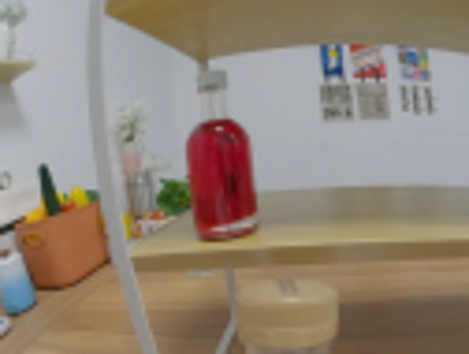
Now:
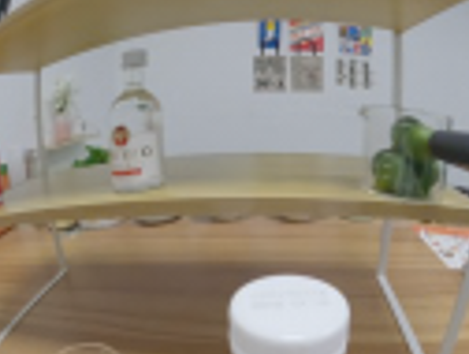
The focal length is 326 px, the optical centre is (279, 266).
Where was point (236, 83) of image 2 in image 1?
[304, 113]
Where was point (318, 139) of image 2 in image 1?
[389, 168]
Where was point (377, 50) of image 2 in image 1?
[436, 75]
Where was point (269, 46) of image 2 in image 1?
[333, 73]
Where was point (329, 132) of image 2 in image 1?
[399, 160]
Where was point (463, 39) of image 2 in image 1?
out of view
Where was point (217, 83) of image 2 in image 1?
[285, 114]
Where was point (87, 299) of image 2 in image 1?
hidden
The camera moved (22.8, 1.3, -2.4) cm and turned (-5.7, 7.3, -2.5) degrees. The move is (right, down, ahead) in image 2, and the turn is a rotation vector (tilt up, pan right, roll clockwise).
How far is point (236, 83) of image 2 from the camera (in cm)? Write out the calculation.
In image 1: (304, 113)
Lens distortion: too large to triangulate
Depth by eye ≈ 173.0 cm
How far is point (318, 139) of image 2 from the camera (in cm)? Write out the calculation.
In image 1: (389, 168)
Lens distortion: too large to triangulate
Depth by eye ≈ 188.6 cm
